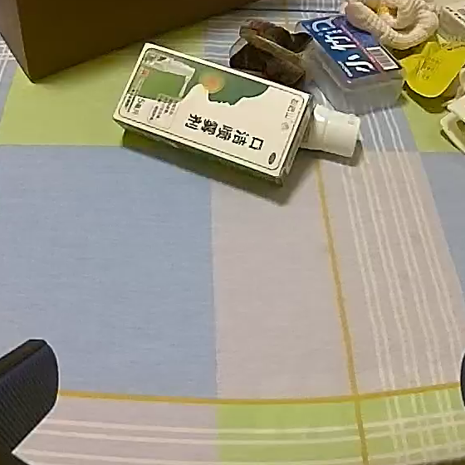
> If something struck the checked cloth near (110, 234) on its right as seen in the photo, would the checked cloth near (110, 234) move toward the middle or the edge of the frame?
the edge
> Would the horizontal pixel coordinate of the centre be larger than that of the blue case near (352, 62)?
no
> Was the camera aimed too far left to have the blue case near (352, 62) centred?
yes
